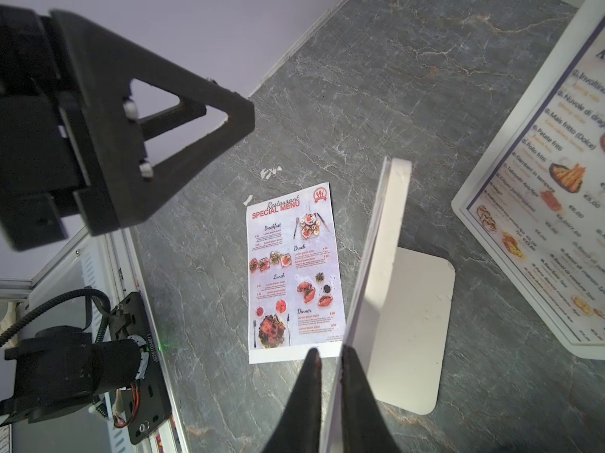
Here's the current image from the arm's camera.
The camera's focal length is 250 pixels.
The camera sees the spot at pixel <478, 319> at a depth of 24.2 cm.
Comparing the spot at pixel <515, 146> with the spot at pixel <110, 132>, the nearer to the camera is the spot at pixel <110, 132>.
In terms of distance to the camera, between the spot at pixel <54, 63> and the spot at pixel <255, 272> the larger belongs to the spot at pixel <255, 272>.
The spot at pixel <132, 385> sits 40.5 cm from the camera.
